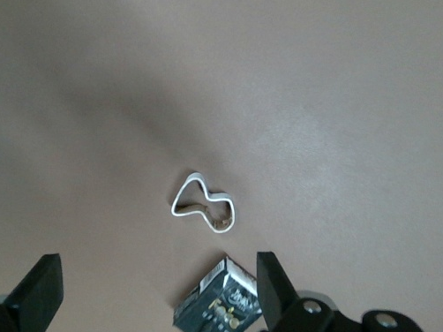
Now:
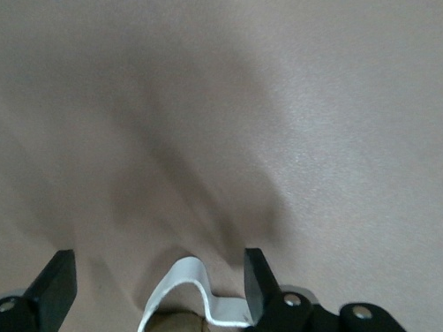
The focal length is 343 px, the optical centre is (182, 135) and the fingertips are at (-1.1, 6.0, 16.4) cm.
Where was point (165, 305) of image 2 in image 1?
[184, 201]
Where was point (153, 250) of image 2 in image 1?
[175, 171]
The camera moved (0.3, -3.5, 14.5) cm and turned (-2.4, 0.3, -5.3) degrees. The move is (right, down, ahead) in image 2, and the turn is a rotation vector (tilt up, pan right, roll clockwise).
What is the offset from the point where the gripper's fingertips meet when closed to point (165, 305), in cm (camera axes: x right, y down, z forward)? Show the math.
Match in image 1: (184, 201)
Lens distortion: small
With the camera's turn undone = (184, 201) rotated by (2.4, -0.3, 5.3) degrees = (177, 186)
Shift in y = 186 − 305 = -119 px
Pixels from centre = 186 − 135 = 51 px
Depth = (focal length × move down − pixels from centre × move ahead) / shift = (343 × (-3.5) − 51 × 14.5) / (-119) = (-1200.5 − 739.5) / (-119) = -1940 / (-119) = 16.3 cm
Right of the camera = (x − centre x) × depth / focal length = (165 − 182) × 16.3 / 343 = -0.8 cm
Down from the camera = (y − centre y) × depth / focal length = (305 − 135) × 16.3 / 343 = 8.1 cm
From the fingertips = (right, down, depth) − fingertips = (-0.8, 8.1, 16.3) − (-1.1, 6.0, 16.4) = (0.3, 2.1, -0.1) cm
Is that point where the fingertips would close? no
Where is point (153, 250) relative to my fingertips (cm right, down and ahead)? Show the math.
Match in image 1: (175, 171)
Lens distortion: small
With the camera's turn undone = (175, 171) rotated by (2.4, -0.3, 5.3) degrees = (171, 156)
Shift in y = 156 − 250 = -94 px
Pixels from centre = 156 − 135 = 21 px
Depth = (focal length × move down − pixels from centre × move ahead) / shift = (343 × (-3.5) − 21 × 14.5) / (-94) = (-1200.5 − 304.5) / (-94) = -1505 / (-94) = 16.0 cm
Right of the camera = (x − centre x) × depth / focal length = (153 − 182) × 16.0 / 343 = -1.4 cm
Down from the camera = (y − centre y) × depth / focal length = (250 − 135) × 16.0 / 343 = 5.4 cm
From the fingertips = (right, down, depth) − fingertips = (-1.4, 5.4, 16.0) − (-1.1, 6.0, 16.4) = (-0.3, -0.6, -0.4) cm
Is that point where the fingertips would close? yes
